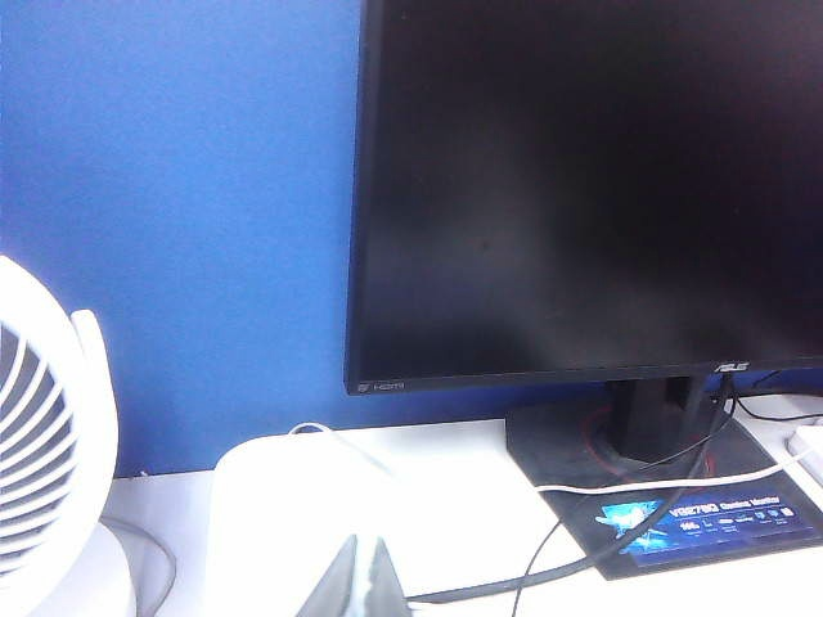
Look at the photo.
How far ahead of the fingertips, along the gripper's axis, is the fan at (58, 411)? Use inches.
Roughly 6.3 in.
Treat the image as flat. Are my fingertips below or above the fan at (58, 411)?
In the image, the fingertips are below the fan at (58, 411).
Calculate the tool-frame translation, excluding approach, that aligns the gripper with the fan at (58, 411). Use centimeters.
Go 17.0 cm to the left and 10.3 cm down.
